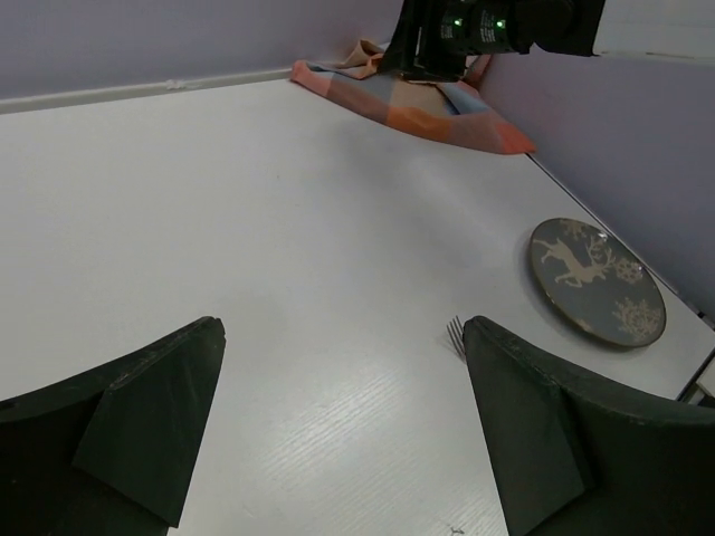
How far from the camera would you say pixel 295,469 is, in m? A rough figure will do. 0.36 metres.
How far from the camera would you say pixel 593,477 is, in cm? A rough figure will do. 7 centimetres.
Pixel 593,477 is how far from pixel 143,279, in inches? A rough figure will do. 17 inches.
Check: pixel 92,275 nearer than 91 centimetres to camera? Yes.
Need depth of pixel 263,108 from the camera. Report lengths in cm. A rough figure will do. 62 centimetres.
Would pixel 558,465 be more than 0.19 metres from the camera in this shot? No.
